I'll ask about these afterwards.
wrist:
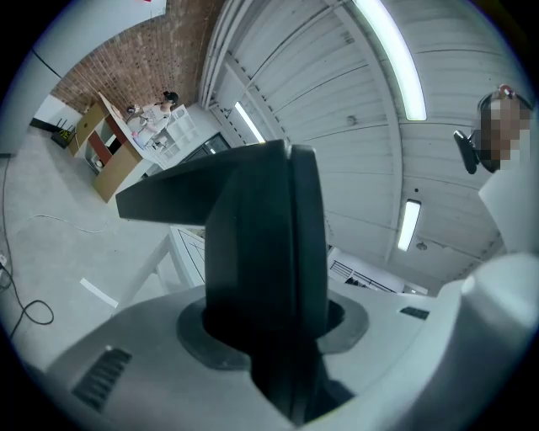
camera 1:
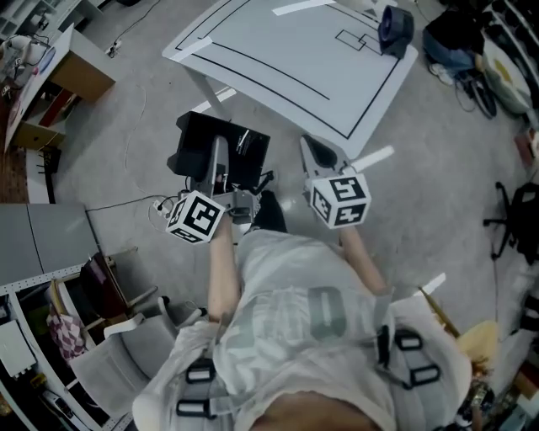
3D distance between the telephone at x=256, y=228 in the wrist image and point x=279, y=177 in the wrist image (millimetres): 27
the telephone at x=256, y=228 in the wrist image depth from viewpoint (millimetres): 62
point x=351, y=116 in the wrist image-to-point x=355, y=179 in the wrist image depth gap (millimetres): 743
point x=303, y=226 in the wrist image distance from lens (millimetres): 61
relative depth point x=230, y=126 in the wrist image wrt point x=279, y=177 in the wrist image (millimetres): 3383
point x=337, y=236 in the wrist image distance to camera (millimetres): 4002
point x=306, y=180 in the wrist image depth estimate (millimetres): 62
